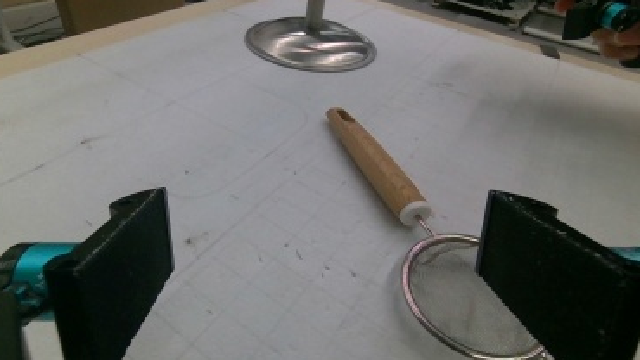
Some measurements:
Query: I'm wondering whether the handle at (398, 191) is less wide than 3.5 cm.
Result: Yes.
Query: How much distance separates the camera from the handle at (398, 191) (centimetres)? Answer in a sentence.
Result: The depth is 22.1 cm.
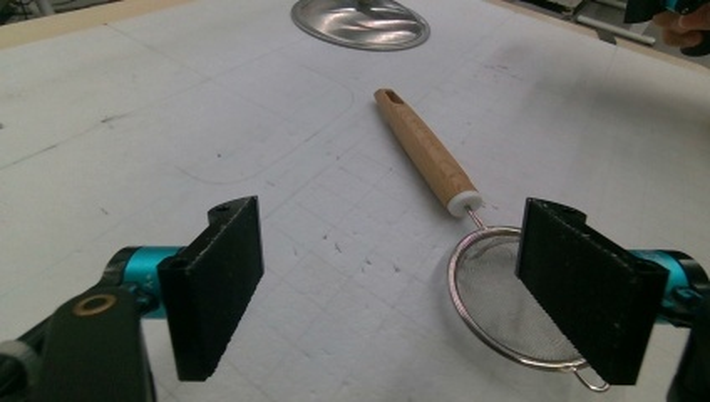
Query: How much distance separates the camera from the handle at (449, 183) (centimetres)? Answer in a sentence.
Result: The depth is 19.7 cm.
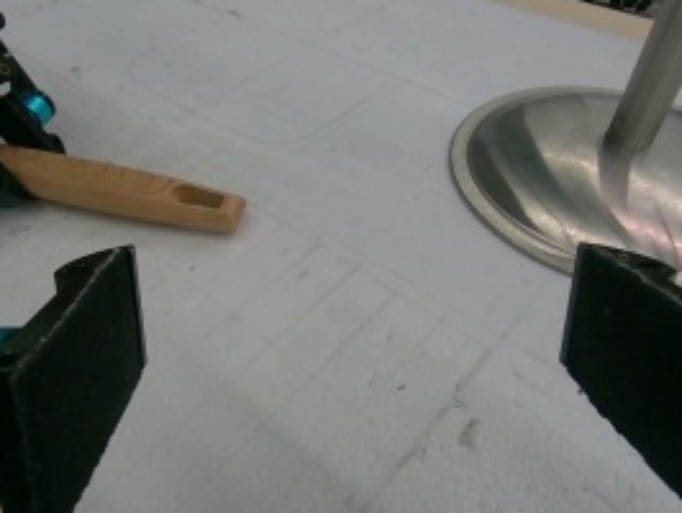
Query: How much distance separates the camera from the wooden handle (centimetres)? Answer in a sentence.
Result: The depth is 23.7 cm.
